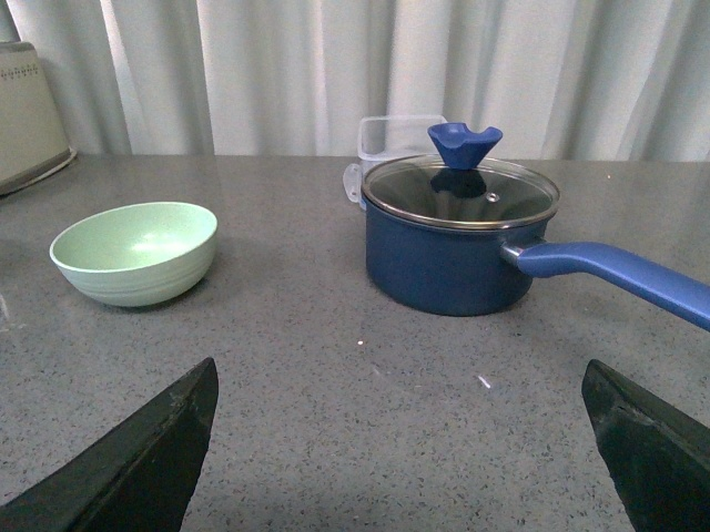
### Which one's nearer, the spot at pixel (550, 110) or the spot at pixel (565, 361)?
the spot at pixel (565, 361)

### Which object lies further away from the lens, the spot at pixel (456, 139) or the spot at pixel (331, 431)?
the spot at pixel (456, 139)

### What's the depth of the spot at pixel (564, 232) in this frame? Round it.
52 centimeters

### What distance is the spot at pixel (220, 314) from the camera at? Round it.
38 centimeters

### From where this photo was taken, how far away is the spot at pixel (312, 258)? Round it.
46 centimeters

